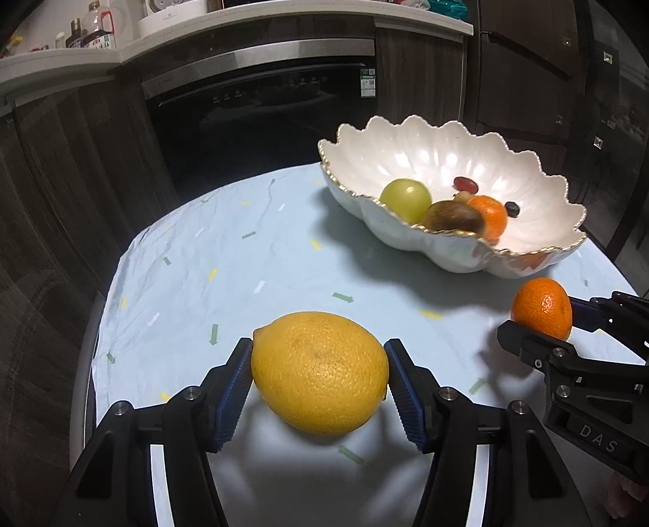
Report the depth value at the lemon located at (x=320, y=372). 77 millimetres.
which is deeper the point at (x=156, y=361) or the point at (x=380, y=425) The point at (x=156, y=361).
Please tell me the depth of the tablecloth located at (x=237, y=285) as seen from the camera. 203 millimetres.
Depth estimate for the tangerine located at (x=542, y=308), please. 104 millimetres.
